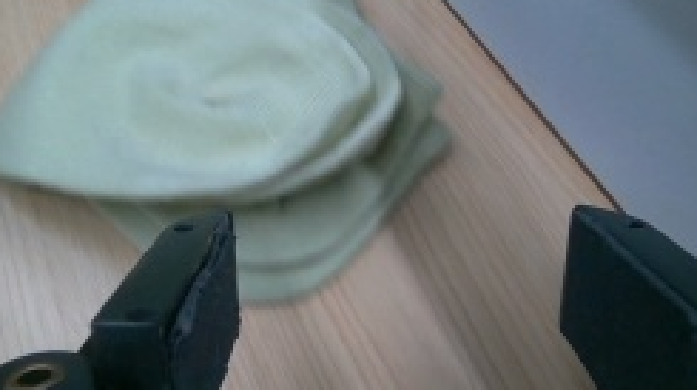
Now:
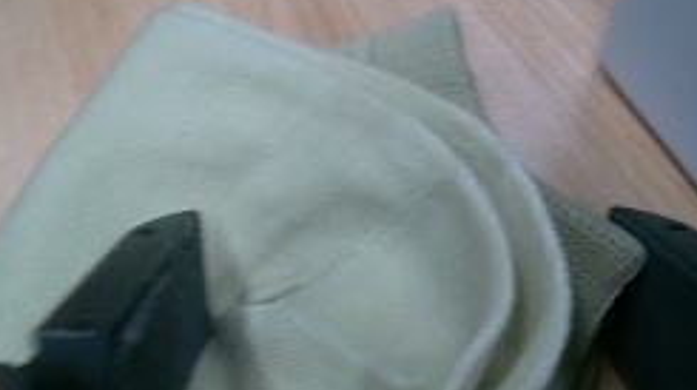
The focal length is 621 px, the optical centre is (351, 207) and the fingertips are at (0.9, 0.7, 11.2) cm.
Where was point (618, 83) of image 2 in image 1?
out of view
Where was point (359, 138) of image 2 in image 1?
[278, 20]
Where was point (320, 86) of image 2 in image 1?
out of view
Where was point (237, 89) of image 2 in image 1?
out of view
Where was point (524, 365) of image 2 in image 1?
[369, 115]
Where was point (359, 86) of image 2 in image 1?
out of view
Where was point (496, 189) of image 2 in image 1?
[363, 50]
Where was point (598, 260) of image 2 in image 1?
[419, 88]
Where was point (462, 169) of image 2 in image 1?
[342, 39]
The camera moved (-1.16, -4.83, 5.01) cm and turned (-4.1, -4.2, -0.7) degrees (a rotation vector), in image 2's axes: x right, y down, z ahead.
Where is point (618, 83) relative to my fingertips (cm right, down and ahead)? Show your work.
Match in image 1: out of view, so can't triangulate
Estimated depth ≈ 12.6 cm
Right of the camera = (x - centre x) × depth / focal length = (618 - 351) × 12.6 / 621 = 5.4 cm
Down from the camera = (y - centre y) × depth / focal length = (83 - 207) × 12.6 / 621 = -2.5 cm
Offset = (right, down, depth) - fingertips = (5.4, -2.5, 12.6) - (0.9, 0.7, 11.2) = (4.5, -3.2, 1.4) cm
Would closing now pinch that exact spot? no
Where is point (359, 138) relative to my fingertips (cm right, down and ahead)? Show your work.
Match in image 1: (278, 20)
Lens distortion: small
Corrected for the turn = (278, 20) rotated by (4.1, 4.2, 0.7) degrees = (325, -29)
Disparity in y = -29 - 138 = -167 px
Pixels from centre = -29 - 207 = -236 px
Depth = (focal length × move down - pixels from centre × move ahead) / disparity = (621 × (-4.83) - (-236) × 5.01) / (-167) = (-2999.43 - (-1182.36)) / (-167) = -1817.07 / (-167) = 10.9 cm
Right of the camera = (x - centre x) × depth / focal length = (359 - 351) × 10.9 / 621 = 0.1 cm
Down from the camera = (y - centre y) × depth / focal length = (138 - 207) × 10.9 / 621 = -1.2 cm
Offset = (right, down, depth) - fingertips = (0.1, -1.2, 10.9) - (0.9, 0.7, 11.2) = (-0.8, -1.9, -0.3) cm
Would closing now pinch that exact spot? no
